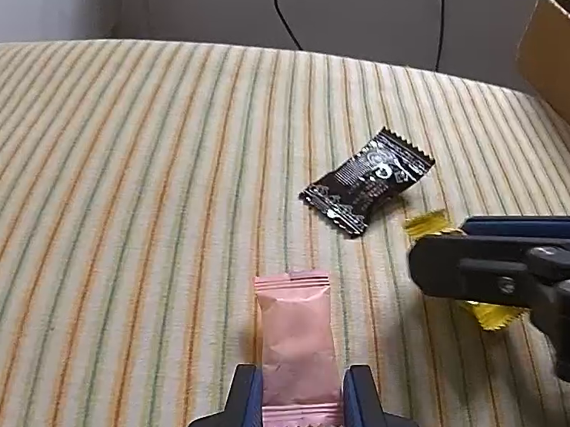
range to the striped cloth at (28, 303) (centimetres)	13
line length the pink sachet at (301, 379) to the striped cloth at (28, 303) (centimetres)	9
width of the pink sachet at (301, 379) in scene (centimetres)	2
